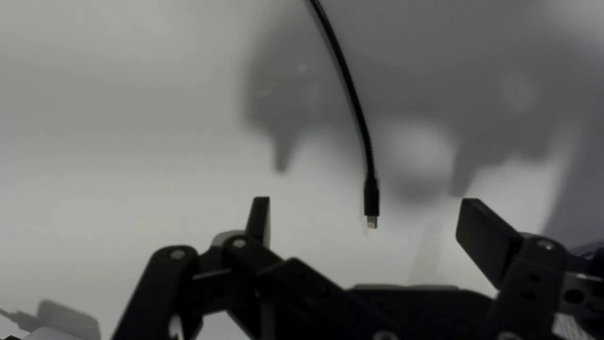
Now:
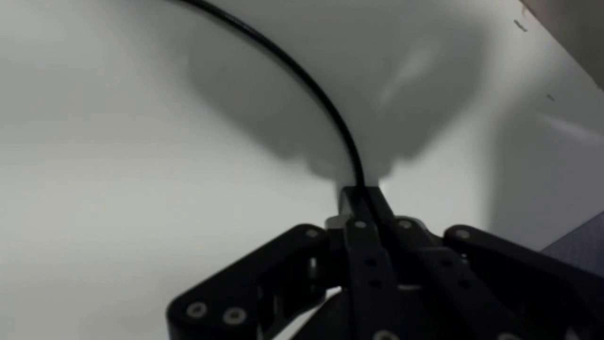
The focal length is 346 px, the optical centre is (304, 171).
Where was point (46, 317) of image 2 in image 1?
[112, 143]
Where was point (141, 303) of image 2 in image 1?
[200, 159]
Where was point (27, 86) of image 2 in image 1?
out of view
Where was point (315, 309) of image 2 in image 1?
on the gripper
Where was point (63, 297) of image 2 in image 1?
[136, 128]
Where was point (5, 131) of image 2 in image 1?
out of view
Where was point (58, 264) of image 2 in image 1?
[148, 93]
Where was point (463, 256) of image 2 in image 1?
on the gripper
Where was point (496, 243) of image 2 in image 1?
on the gripper
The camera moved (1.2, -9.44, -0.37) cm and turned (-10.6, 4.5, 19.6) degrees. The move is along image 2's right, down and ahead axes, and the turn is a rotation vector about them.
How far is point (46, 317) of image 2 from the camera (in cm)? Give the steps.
Same point in image 1: (112, 143)
Lens distortion: small
With the camera's turn undone = (112, 143) rotated by (10.6, -4.5, -19.6) degrees = (63, 151)
Parallax in y = 151 − 317 = -166 px
Pixels from centre = 151 − 171 = -20 px
Depth = (focal length × move down − pixels from centre × move ahead) ÷ parallax = (346 × (-9.44) − (-20) × (-0.37)) ÷ (-166) = (-3266.24 − 7.4) ÷ (-166) = -3273.64 ÷ (-166) = 19.7 cm
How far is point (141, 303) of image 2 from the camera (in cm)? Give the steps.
Same point in image 1: (200, 159)
Lens distortion: small
With the camera's turn undone = (200, 159) rotated by (10.6, -4.5, -19.6) degrees = (159, 136)
Parallax in y = 136 − 303 = -167 px
Pixels from centre = 136 − 171 = -35 px
Depth = (focal length × move down − pixels from centre × move ahead) ÷ parallax = (346 × (-9.44) − (-35) × (-0.37)) ÷ (-167) = (-3266.24 − 12.95) ÷ (-167) = -3279.19 ÷ (-167) = 19.6 cm
